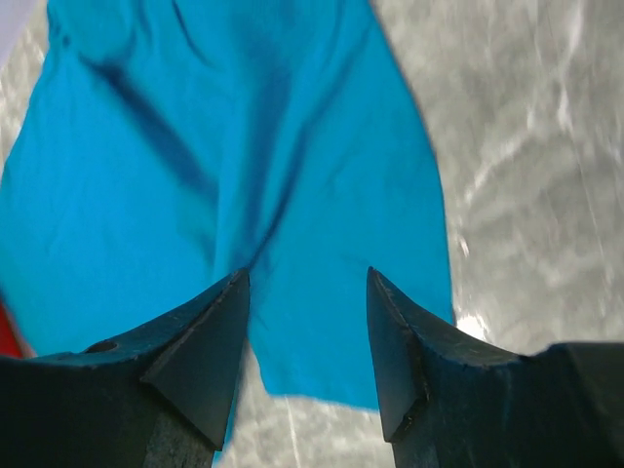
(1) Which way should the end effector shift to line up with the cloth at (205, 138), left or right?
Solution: left
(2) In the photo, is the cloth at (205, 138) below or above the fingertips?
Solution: above
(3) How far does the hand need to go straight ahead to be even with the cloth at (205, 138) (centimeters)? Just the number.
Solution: 18.6
